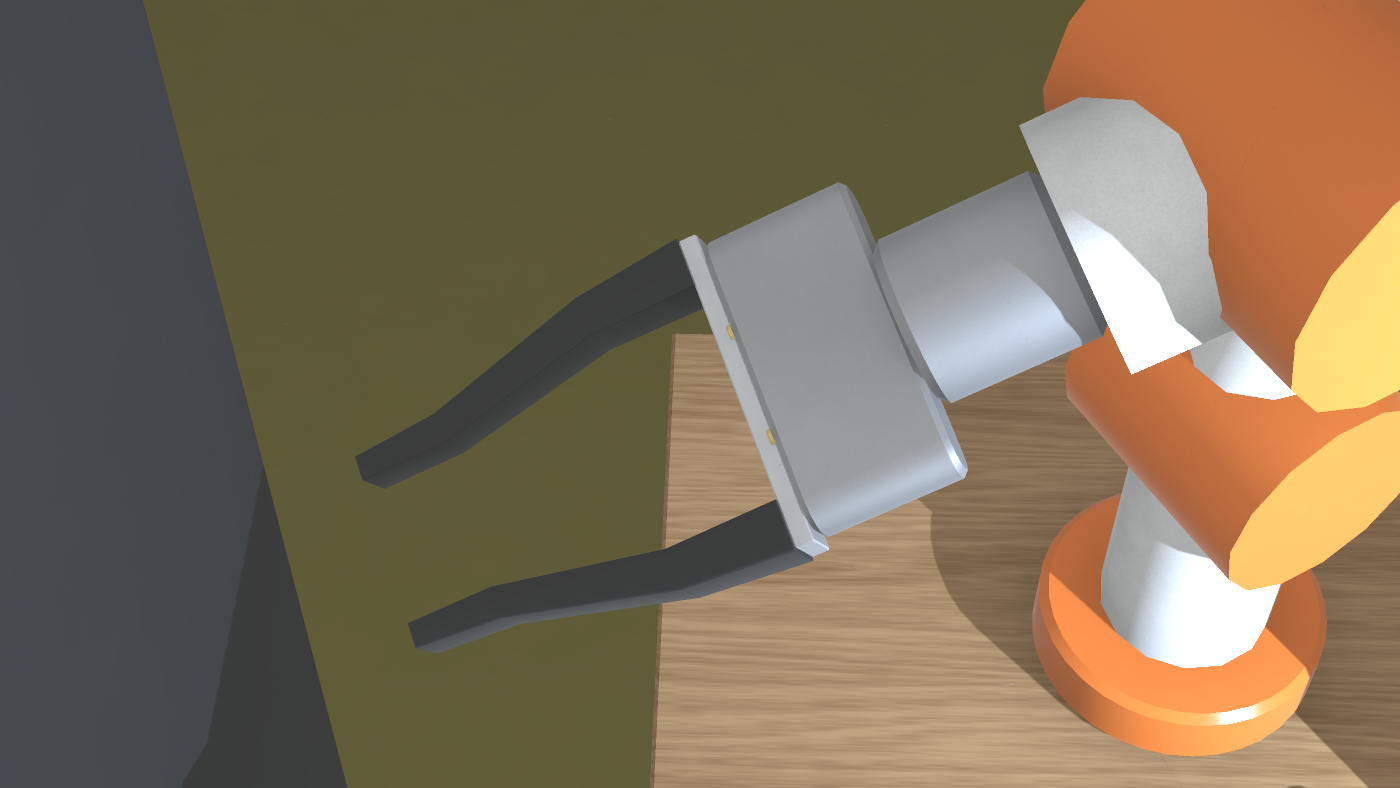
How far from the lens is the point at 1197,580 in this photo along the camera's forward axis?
0.916m

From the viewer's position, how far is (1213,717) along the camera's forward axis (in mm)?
952

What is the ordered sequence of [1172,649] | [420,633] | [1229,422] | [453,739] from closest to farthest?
[420,633], [1229,422], [1172,649], [453,739]

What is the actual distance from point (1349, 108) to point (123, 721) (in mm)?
661

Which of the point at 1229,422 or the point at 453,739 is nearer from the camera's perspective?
the point at 1229,422

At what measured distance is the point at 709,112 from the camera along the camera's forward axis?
2.245 meters

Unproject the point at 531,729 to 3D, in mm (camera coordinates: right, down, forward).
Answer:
(-141, 280, 1769)

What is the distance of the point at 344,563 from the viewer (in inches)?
73.86

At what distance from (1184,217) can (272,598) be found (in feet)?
2.785

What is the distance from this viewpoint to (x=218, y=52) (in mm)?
2305

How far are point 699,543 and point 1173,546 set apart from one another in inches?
14.22

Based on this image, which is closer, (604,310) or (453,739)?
(604,310)

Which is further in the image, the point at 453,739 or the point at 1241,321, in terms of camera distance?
the point at 453,739

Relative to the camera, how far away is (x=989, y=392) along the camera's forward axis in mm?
1115

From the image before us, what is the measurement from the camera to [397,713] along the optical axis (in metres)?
1.779

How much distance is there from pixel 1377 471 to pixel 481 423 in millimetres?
402

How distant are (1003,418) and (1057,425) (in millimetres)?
28

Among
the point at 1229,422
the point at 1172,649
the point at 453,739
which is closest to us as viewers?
the point at 1229,422

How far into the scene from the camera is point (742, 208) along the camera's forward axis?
2.155 meters

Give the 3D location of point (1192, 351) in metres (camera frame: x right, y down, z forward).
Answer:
(0.197, -0.017, 0.847)

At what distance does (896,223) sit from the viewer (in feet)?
7.027

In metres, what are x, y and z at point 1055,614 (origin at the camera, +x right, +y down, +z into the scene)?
(0.165, 0.102, 0.985)

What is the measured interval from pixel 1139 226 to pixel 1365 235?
62 mm
